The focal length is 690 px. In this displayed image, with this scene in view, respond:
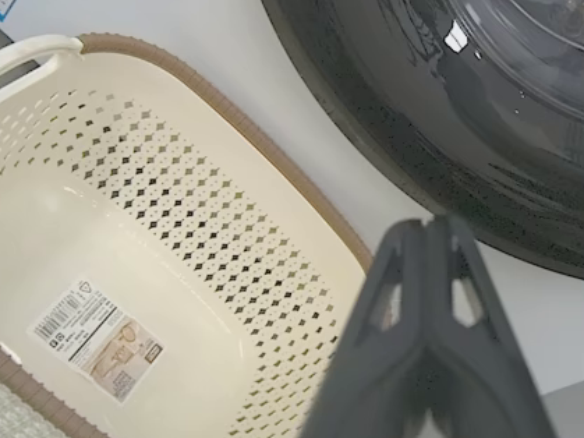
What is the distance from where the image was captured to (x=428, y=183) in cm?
40.7

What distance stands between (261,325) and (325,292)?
0.227 ft

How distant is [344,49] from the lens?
37.9cm

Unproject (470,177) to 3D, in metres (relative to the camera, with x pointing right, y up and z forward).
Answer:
(0.105, 0.023, 0.395)

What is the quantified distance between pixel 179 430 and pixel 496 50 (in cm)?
33.9

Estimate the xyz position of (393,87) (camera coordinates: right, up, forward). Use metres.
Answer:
(0.057, 0.075, 0.381)

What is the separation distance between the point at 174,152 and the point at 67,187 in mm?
84

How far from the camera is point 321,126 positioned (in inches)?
18.60

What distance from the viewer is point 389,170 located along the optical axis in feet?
1.37

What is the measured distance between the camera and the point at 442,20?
0.36 meters

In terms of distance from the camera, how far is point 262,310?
1.864 ft

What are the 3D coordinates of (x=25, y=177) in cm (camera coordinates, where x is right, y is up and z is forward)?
(-18.2, 3.1, 52.0)

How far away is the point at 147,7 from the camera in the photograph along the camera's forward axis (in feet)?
1.53

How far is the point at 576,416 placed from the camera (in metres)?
0.79

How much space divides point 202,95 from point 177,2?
65mm

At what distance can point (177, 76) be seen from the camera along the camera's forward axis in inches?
18.58
